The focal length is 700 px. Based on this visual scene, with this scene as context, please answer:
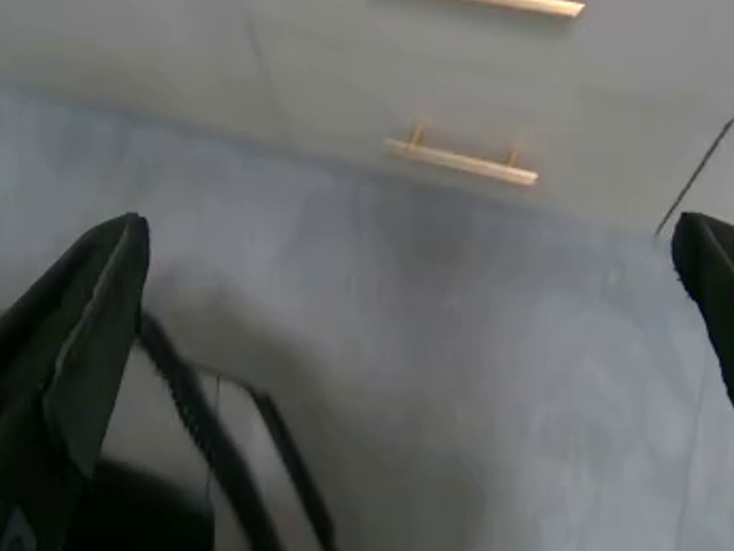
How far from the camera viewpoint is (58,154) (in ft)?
3.071

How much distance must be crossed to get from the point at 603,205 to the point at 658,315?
0.150m

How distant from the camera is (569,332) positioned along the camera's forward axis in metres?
0.776

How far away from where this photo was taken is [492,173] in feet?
2.285

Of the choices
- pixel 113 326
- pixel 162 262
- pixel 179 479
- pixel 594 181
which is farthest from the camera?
pixel 162 262

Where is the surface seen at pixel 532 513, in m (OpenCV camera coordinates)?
(0.169, 0.242, 0.719)

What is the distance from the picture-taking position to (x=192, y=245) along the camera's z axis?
0.868 m

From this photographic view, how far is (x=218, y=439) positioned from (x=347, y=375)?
0.273 meters

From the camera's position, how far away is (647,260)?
79.4cm

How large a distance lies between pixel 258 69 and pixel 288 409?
37.1 cm

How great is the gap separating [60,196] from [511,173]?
23.31 inches

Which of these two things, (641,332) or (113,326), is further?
(641,332)

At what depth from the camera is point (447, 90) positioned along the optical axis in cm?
60.6

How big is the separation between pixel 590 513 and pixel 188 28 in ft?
2.034

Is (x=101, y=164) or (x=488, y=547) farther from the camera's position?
(x=101, y=164)

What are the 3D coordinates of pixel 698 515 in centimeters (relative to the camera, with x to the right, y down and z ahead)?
(32.8, 23.7, 69.6)

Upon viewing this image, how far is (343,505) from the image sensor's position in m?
0.753

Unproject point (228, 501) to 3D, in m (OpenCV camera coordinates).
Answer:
(-0.101, 0.165, 0.519)

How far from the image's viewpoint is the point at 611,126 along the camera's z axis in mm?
579

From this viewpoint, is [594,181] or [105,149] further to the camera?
[105,149]

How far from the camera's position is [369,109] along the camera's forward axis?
0.686m

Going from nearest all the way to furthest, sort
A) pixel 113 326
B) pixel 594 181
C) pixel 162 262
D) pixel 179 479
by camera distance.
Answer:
pixel 113 326
pixel 179 479
pixel 594 181
pixel 162 262

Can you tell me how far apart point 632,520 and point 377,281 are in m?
0.366
